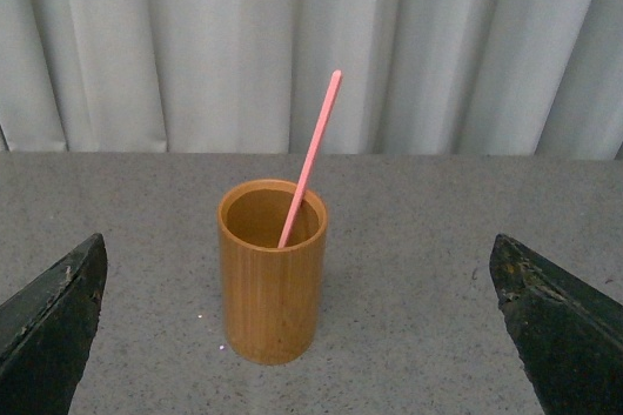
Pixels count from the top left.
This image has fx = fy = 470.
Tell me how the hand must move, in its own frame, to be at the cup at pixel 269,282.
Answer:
Right 5 mm / down 182 mm / forward 160 mm
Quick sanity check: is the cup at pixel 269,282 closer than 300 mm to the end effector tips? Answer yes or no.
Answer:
Yes
